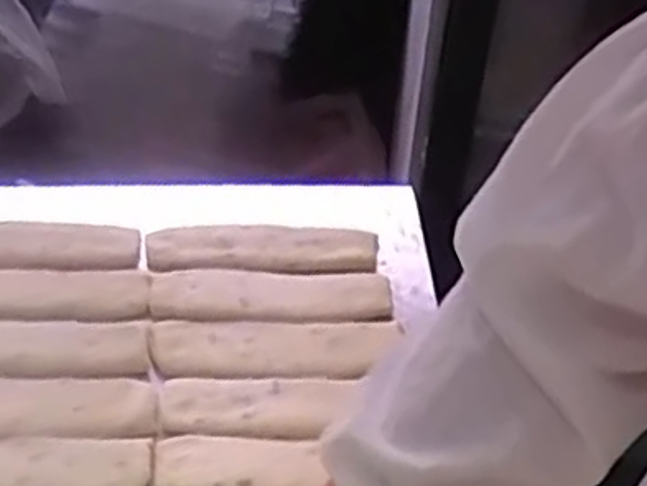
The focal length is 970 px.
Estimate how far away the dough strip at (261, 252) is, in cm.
78.0
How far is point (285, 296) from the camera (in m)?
0.746
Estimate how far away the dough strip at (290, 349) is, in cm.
72.0
